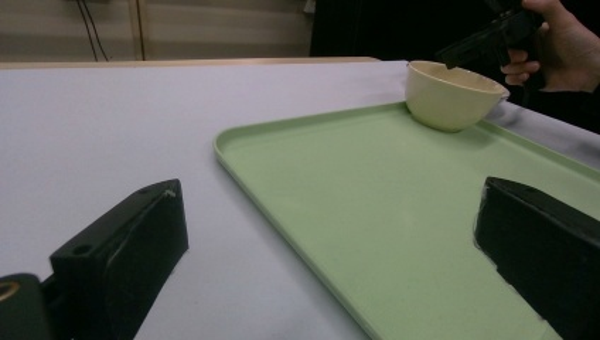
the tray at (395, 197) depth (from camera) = 25.3 cm
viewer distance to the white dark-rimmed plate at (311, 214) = can't see any white dark-rimmed plate
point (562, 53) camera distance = 38.2 cm
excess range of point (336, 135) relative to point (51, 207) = 14.2 cm
